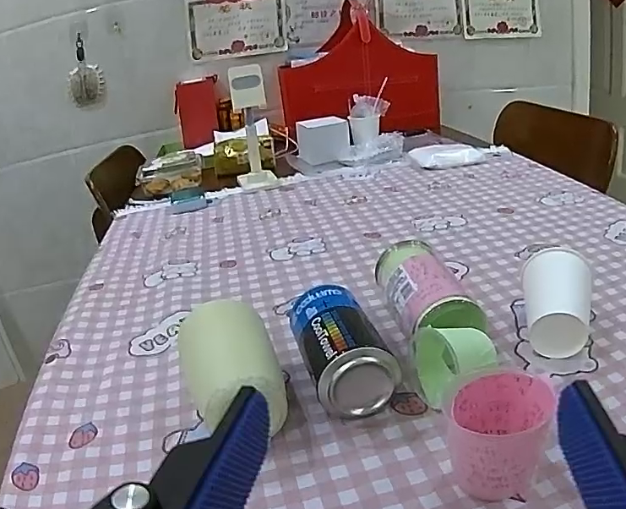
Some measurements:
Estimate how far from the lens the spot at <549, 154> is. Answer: 42.0 in
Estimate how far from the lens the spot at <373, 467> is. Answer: 13.3 in
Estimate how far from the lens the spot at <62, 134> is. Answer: 54.0 in
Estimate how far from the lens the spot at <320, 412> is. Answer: 15.6 in
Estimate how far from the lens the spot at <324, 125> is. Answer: 43.1 in
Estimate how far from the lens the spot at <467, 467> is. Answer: 11.1 in
